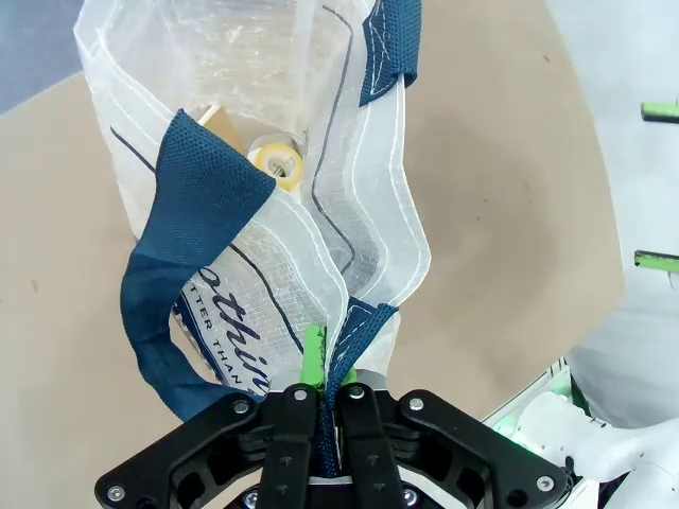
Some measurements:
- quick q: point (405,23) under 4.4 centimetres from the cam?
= No.
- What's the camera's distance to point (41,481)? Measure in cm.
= 32
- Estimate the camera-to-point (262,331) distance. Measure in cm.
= 17
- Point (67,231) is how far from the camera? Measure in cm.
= 32
